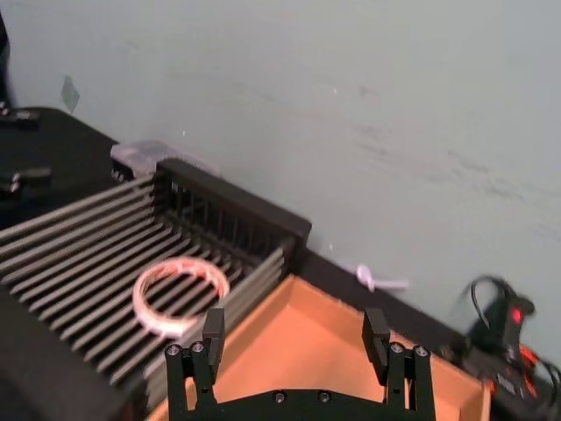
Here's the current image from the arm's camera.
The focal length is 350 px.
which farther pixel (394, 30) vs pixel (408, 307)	pixel (408, 307)
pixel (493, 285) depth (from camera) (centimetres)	36.4
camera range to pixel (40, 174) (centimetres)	30.9
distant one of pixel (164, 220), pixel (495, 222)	pixel (164, 220)
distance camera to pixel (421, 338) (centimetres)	37.3
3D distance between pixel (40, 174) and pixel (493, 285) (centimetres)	45.9
